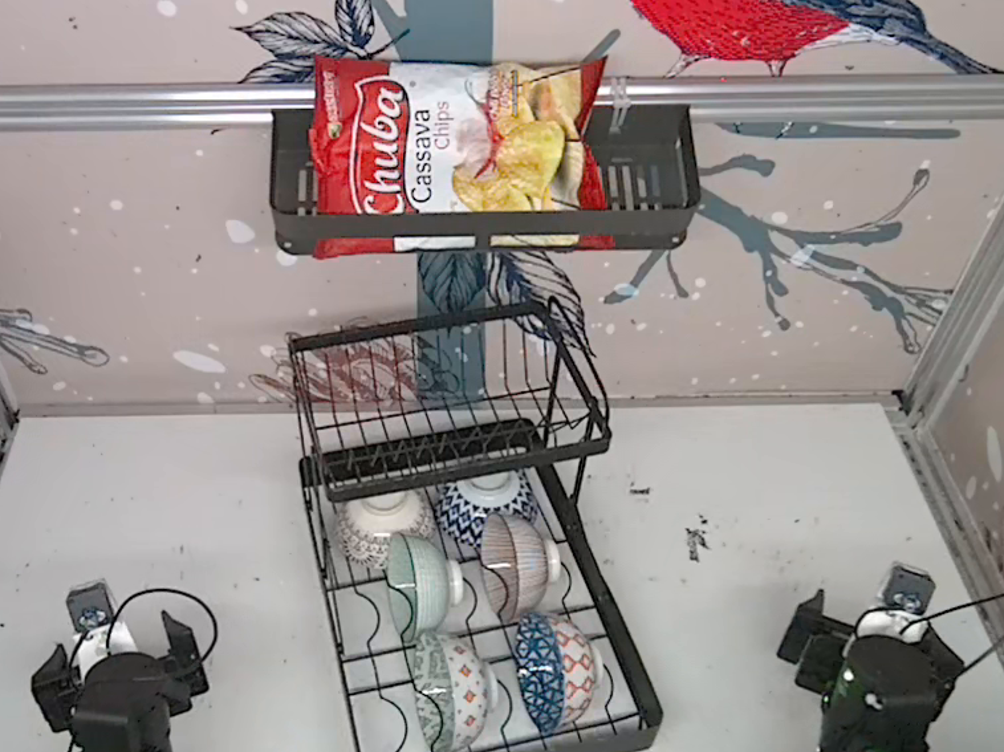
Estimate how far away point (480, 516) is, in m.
1.04
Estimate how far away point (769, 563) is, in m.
1.08
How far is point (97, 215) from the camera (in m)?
1.07
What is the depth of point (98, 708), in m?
0.68
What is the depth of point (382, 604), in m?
1.03
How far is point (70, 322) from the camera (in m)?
1.19
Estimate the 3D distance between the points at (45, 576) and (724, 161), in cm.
86.8
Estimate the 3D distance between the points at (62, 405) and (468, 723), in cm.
72.3
